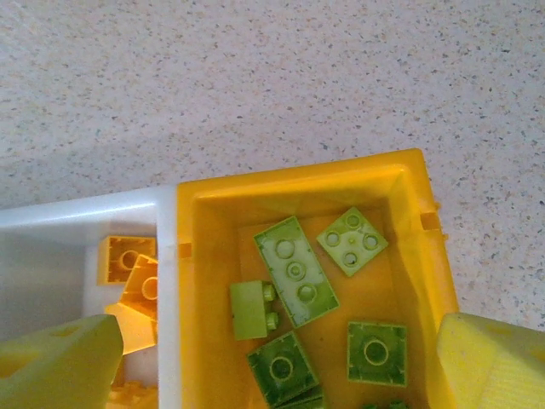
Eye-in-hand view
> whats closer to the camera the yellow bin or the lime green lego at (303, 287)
yellow bin
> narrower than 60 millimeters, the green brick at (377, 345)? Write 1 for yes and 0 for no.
1
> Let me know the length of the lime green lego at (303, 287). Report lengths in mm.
61
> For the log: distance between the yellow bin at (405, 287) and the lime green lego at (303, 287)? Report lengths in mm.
59
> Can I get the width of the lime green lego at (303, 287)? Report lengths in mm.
30
